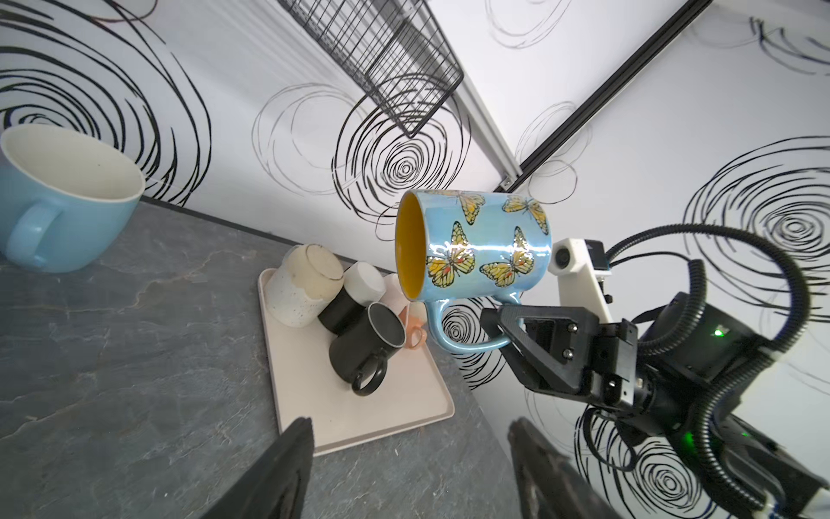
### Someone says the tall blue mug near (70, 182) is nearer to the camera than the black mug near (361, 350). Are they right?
yes

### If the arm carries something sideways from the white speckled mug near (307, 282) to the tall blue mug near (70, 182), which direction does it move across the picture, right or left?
left

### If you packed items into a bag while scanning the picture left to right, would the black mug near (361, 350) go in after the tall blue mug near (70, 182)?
yes

